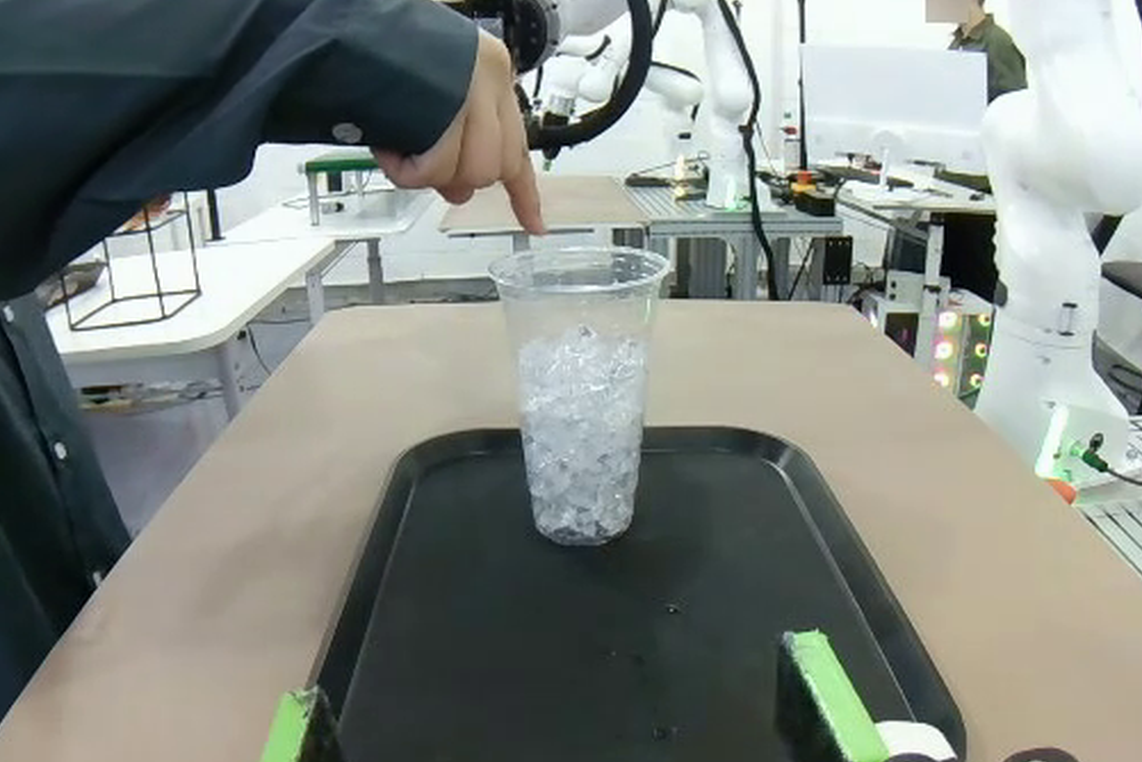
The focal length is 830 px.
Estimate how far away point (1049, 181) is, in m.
0.631
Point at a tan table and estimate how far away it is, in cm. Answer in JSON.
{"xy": [1072, 621], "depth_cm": 35.4}
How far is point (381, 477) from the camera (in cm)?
53.0
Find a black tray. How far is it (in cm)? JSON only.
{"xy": [707, 621], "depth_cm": 37.8}
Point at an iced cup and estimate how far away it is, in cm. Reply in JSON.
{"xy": [582, 416], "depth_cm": 40.3}
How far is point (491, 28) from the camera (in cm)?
53.7
